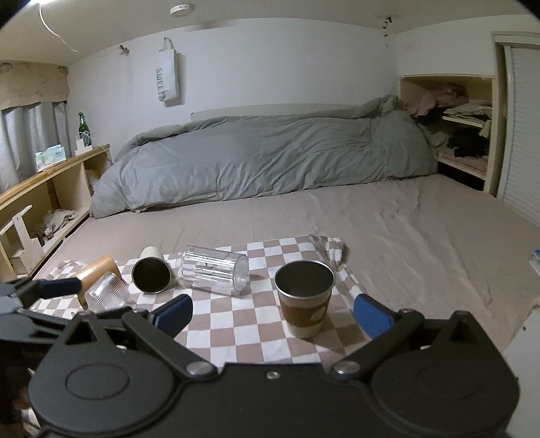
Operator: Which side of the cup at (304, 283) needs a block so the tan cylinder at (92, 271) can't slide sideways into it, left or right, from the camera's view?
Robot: left
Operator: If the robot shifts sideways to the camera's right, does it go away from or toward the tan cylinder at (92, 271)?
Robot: away from
